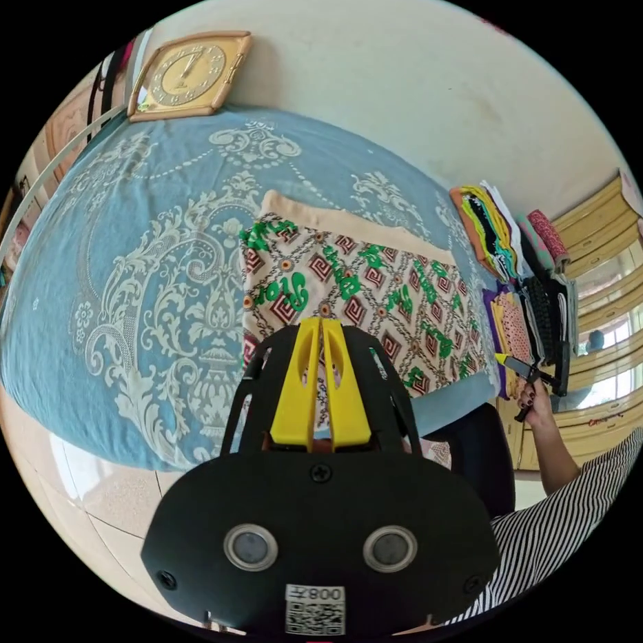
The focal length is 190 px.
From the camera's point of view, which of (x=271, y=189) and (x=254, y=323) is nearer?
(x=254, y=323)

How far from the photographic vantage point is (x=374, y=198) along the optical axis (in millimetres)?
530

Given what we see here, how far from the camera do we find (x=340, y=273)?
0.366 meters

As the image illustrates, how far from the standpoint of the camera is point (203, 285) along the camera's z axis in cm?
27.9

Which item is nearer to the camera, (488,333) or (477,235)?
(488,333)

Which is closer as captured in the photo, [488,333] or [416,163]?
[488,333]

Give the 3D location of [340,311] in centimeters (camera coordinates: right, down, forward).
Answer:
(3.4, -1.8, 33.7)

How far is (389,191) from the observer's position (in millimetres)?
583

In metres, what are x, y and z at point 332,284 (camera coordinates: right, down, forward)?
(0.020, -0.067, 0.350)

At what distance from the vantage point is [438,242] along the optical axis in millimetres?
614

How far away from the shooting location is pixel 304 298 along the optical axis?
1.053ft

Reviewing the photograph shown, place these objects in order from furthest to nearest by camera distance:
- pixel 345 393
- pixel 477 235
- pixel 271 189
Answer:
pixel 477 235
pixel 271 189
pixel 345 393

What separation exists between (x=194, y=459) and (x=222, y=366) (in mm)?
147

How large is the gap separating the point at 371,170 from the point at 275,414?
819mm

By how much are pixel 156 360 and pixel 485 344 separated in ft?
3.008

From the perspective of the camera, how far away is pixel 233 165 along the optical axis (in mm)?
371

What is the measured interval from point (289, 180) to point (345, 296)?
1.137ft

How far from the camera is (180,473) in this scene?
0.602ft

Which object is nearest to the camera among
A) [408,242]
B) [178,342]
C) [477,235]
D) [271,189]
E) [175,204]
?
[178,342]

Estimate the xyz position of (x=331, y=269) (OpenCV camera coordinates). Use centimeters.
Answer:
(1.8, -9.9, 36.0)

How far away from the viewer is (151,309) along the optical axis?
234 mm

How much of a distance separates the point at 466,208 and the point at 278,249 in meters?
1.098

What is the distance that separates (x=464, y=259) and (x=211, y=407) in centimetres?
97.2
